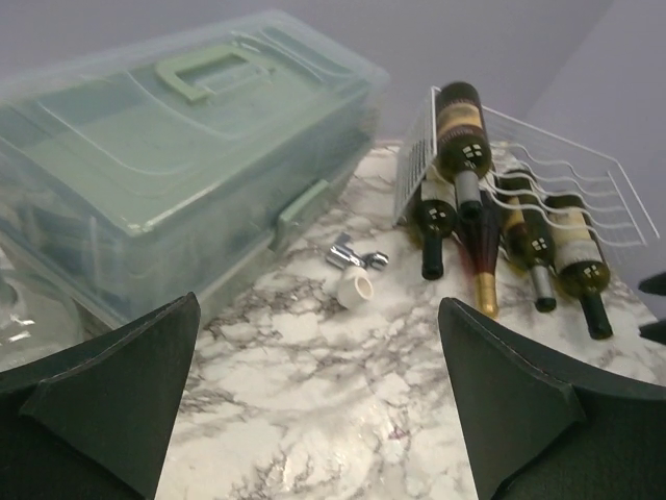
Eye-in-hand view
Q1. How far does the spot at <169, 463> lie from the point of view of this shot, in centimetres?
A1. That's 36.2 cm.

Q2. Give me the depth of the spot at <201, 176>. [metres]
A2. Roughly 0.298 m from the viewpoint.

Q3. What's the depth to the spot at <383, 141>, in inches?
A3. 32.0 in.

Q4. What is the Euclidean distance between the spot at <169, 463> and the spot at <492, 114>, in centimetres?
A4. Roughly 87.3 cm.

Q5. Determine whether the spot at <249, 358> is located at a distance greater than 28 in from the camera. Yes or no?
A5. No.

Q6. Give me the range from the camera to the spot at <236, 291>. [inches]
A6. 18.1 in.

